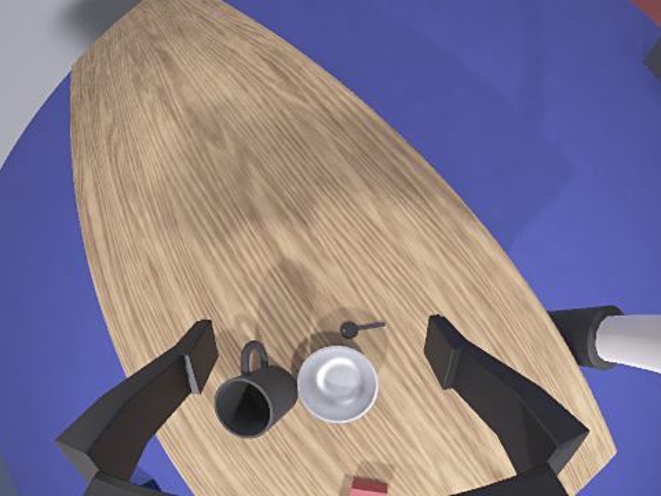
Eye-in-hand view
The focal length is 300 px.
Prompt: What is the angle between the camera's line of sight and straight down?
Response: about 16°

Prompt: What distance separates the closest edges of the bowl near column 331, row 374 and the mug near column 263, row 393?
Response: about 0.9 cm

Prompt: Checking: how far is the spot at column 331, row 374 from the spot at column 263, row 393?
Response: about 10.3 cm

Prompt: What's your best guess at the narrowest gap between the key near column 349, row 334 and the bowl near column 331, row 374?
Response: about 1.8 cm

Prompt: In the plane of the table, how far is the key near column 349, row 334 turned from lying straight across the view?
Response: about 17°

